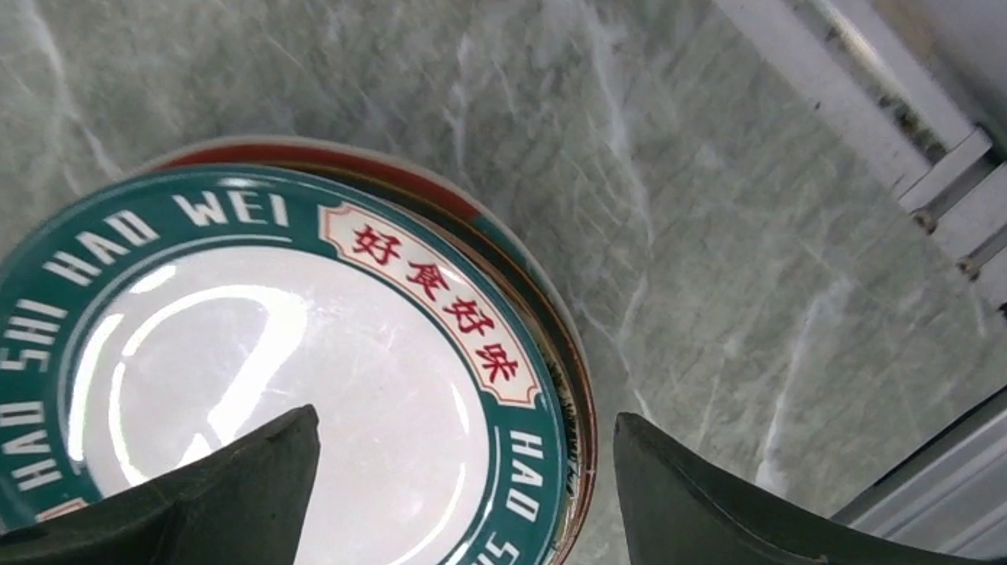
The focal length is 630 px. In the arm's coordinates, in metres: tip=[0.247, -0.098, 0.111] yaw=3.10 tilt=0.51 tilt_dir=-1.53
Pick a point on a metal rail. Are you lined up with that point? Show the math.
Metal rail: at (962, 434)
Spot straight below the gripper: (477, 344)
Error right in the image: about 0.203 m
Error up in the image: about -0.059 m
Image right, in the arm's axes = (cos(yaw), sin(yaw)) = (cos(3.10), sin(3.10)) = (-0.999, 0.042)
Image up, in the arm's axes = (-sin(yaw), cos(yaw)) = (-0.042, -0.999)
Move = error right * image right + error up * image up = 0.203 * (-0.999, 0.042) + (-0.059) * (-0.042, -0.999) = (-0.200, 0.067) m
Target = tip + move = (0.247, -0.098) + (-0.200, 0.067) = (0.047, -0.031) m
Length of the move = sqrt((-0.200)^2 + 0.067^2) = 0.211 m
Lined up (within 0.02 m)? 0.211 >= 0.02, so no
